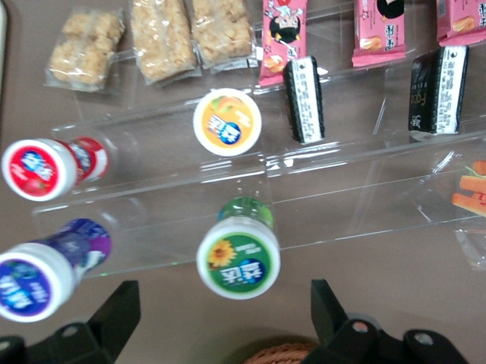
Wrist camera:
What move in the plane at right angles to the fingers makes the tool tip face the red-bodied canister at column 45, row 168 head-on? left 0.163 m and up 0.053 m
tool tip to the blue-bodied canister at column 34, row 277, distance please ~0.145 m
Tell me whether the jaws would still fall short of the red-bodied canister at column 45, row 168 once pushed 0.2 m along their axis. no
